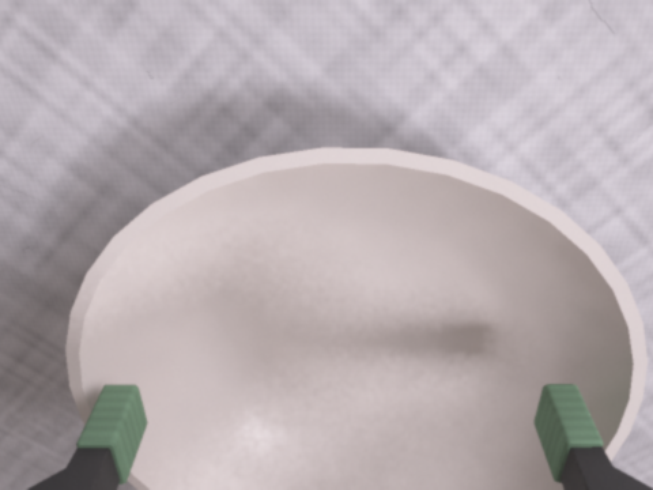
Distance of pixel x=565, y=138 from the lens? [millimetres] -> 132 mm.
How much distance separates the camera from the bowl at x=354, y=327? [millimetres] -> 161 mm or so.
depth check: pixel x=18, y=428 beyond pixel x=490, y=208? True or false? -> true
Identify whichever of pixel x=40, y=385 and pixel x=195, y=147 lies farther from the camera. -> I think pixel x=40, y=385.
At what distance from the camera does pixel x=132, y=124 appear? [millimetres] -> The depth is 138 mm.
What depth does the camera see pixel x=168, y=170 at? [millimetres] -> Maybe 143 mm.
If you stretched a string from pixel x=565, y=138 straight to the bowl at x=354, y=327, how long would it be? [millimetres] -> It comes to 73 mm.
